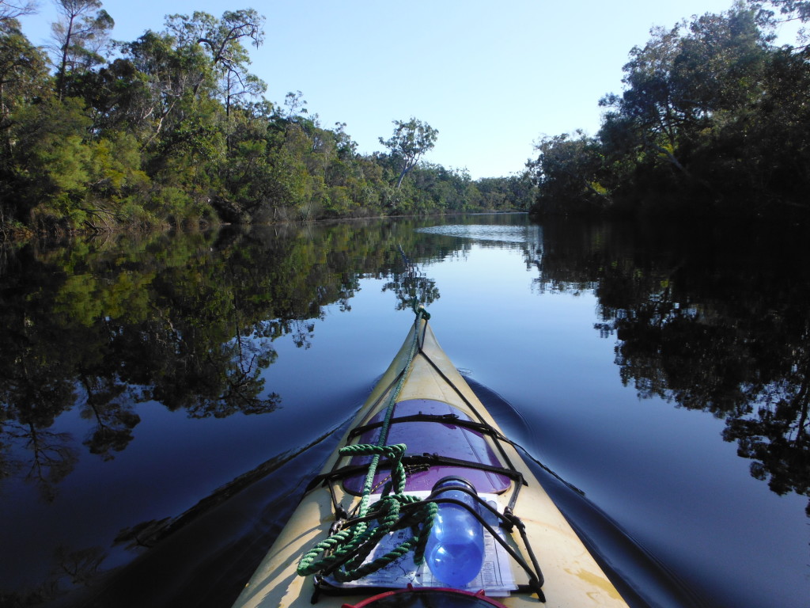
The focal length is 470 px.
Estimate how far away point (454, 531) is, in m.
1.250
